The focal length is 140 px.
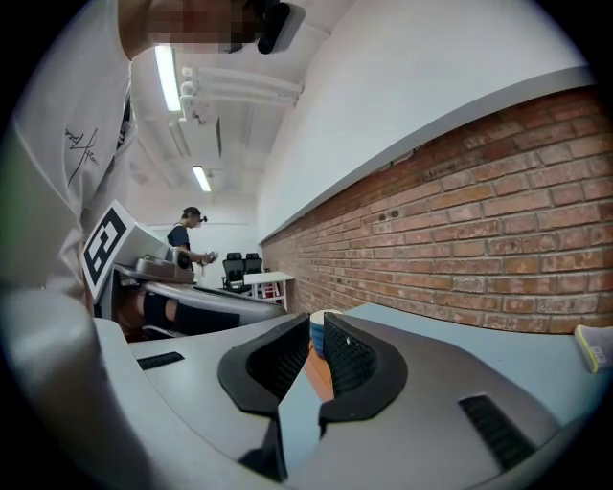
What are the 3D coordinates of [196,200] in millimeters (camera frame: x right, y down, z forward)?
(-3374, -1295, 3462)

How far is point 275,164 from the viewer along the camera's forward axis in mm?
2038

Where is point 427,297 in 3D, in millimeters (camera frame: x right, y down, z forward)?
(438, 200, 451)

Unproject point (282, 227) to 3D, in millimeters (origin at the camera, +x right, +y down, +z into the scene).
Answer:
(-414, -238, 1917)

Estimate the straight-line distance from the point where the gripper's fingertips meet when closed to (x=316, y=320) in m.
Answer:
0.20

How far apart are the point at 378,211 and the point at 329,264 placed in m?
0.55

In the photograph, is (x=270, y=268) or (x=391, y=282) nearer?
(x=391, y=282)

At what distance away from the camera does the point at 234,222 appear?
397.4 cm

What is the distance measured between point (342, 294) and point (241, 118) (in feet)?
8.92

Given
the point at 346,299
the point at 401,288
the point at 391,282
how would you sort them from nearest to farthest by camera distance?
1. the point at 401,288
2. the point at 391,282
3. the point at 346,299

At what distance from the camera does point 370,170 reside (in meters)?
0.62

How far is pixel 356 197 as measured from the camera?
789 mm

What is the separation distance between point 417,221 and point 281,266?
213.2 cm

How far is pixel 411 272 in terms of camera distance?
52.0 centimetres

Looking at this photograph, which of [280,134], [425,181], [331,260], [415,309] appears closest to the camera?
[425,181]

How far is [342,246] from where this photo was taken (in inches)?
36.42

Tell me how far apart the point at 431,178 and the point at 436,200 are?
0.285 feet

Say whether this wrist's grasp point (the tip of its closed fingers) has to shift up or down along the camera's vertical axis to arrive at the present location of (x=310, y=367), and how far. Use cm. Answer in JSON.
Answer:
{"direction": "down", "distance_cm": 21.1}

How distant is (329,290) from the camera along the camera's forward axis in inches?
42.01

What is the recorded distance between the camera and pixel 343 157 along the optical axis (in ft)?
2.19

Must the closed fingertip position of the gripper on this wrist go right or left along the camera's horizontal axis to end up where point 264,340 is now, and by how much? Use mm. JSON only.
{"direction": "left", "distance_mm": 19}

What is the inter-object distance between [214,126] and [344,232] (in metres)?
2.24

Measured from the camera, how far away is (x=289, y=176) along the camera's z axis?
1.42 metres

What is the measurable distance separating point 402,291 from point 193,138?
295.9 centimetres

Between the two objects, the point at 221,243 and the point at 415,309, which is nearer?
the point at 415,309

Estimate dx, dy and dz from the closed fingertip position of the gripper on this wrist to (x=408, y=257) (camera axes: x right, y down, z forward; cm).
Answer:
(39.9, 0.0, 42.6)
